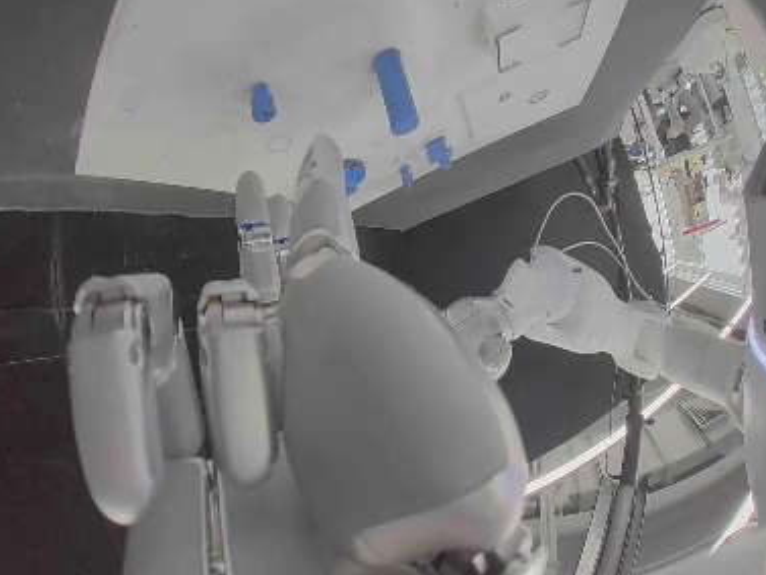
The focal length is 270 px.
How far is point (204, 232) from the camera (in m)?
0.717
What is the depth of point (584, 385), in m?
0.781
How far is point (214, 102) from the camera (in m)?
0.144
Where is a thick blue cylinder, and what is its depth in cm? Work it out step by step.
Location: (403, 118)
Opposite edges: (385, 52), (407, 132)
Apparent span = sqrt((407 - 385)^2 + (132 - 52)^2) = 83 px
Physical span: about 4.1 cm
Depth = focal length * physical span / apparent span = 270 * 4.1 / 83 = 13.3 cm
